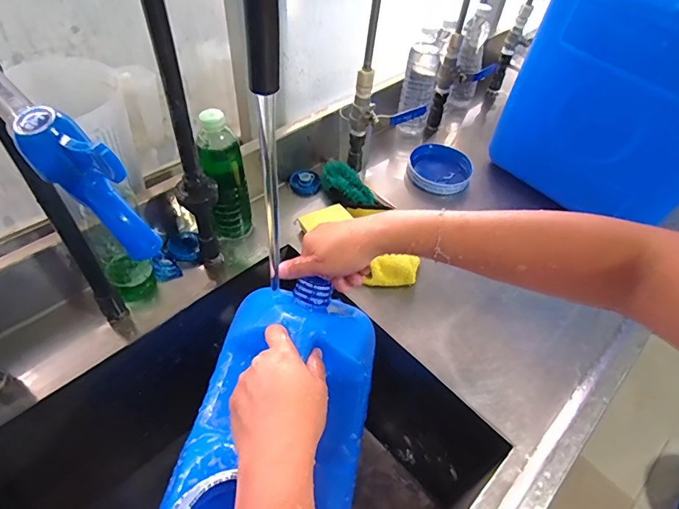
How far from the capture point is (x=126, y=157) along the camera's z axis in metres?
0.571

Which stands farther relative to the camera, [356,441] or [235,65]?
[235,65]

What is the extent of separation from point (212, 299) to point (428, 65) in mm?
580

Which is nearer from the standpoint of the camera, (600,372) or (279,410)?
(279,410)

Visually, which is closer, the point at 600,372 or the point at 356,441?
the point at 356,441

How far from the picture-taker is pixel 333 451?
402 millimetres

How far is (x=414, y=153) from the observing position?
2.715 ft

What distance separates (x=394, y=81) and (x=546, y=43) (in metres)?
0.287

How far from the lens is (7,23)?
1.590 ft

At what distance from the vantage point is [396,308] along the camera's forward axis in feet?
2.044

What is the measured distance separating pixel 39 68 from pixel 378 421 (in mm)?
769

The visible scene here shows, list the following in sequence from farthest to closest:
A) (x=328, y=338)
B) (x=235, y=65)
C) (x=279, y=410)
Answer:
(x=235, y=65) > (x=328, y=338) > (x=279, y=410)

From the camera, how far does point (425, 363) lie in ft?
1.867

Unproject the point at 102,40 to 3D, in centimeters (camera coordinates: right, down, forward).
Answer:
(-31.0, -28.0, 55.4)

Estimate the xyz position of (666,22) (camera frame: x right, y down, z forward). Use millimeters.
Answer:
(412, -292, 531)

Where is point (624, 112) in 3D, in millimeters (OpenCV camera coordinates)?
(417, -207, 617)

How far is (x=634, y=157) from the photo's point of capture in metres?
0.659

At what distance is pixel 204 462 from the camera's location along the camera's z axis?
0.359m

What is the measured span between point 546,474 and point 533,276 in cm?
28.0

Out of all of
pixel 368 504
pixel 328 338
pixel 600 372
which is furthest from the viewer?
pixel 368 504

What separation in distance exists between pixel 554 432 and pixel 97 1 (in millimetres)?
772

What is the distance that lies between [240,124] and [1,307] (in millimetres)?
462

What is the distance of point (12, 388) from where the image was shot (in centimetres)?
52.4
